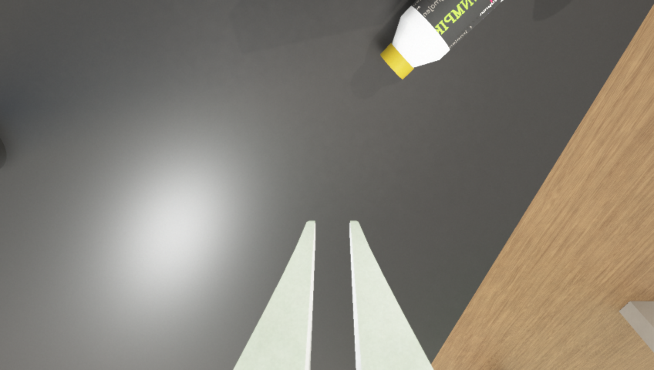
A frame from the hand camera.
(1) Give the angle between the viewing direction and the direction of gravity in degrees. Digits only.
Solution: 38
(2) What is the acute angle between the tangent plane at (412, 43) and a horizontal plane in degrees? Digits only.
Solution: 38
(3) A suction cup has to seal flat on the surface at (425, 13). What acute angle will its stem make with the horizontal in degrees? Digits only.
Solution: 41
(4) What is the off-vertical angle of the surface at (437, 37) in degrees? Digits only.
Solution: 89
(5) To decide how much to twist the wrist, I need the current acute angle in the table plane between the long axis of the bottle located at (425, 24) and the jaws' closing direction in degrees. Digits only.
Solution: 46
